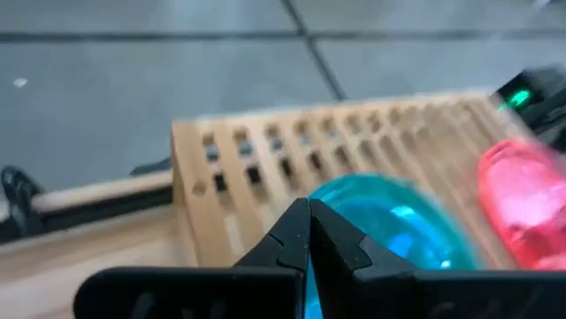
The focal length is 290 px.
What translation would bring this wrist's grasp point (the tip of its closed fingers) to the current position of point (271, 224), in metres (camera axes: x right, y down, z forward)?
(-0.019, 0.024, 0.087)

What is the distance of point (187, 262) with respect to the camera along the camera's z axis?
0.321 metres

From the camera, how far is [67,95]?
4.222 feet

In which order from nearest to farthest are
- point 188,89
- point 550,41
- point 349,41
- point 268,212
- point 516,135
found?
point 268,212, point 516,135, point 188,89, point 349,41, point 550,41

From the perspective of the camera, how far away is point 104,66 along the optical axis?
1.420 m

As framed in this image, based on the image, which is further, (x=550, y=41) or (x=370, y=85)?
(x=550, y=41)

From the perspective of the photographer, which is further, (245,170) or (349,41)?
(349,41)

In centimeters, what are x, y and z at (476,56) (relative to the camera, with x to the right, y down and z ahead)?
(181.0, -99.4, 267.3)

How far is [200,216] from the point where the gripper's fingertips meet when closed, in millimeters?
99

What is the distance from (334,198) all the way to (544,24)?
4948mm

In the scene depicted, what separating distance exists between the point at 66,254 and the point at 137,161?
103.1cm

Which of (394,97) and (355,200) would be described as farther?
(394,97)

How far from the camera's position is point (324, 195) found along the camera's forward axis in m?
0.201

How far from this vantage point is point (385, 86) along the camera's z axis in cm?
202.9

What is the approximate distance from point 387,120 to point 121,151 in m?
1.249

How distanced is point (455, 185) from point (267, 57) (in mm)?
1710

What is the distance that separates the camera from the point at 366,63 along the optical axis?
210.0 centimetres

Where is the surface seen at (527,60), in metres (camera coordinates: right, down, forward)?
(2.540, -1.054, 2.958)

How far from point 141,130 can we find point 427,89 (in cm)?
199.3

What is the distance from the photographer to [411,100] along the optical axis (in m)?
0.314

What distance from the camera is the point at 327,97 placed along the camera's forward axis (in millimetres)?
1786

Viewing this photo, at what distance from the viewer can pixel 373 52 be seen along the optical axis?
220.2 centimetres

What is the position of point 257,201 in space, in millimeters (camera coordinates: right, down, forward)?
(-19, 29, 207)

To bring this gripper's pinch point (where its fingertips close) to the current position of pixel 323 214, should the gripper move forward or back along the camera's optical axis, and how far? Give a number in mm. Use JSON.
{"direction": "back", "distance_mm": 22}

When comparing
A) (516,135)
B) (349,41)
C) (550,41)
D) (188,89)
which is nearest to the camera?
(516,135)

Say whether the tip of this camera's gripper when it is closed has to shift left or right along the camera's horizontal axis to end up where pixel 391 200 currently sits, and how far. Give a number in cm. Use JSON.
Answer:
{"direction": "right", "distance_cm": 7.3}

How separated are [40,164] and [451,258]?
4.629ft
